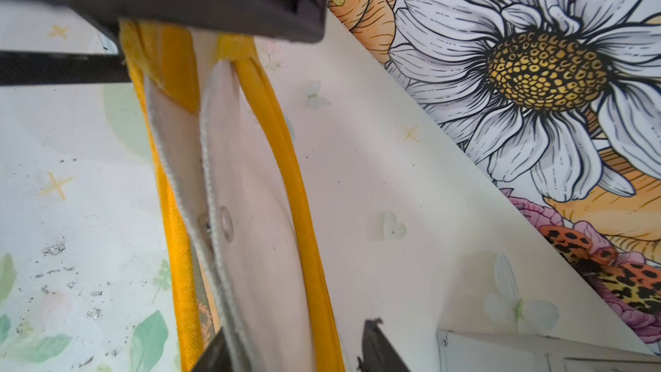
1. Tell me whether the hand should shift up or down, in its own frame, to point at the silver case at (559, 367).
down
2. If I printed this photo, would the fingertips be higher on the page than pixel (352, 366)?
yes
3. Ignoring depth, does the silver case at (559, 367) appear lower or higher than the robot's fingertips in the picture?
lower
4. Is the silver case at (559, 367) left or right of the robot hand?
right
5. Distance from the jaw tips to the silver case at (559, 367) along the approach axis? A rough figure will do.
0.04 m
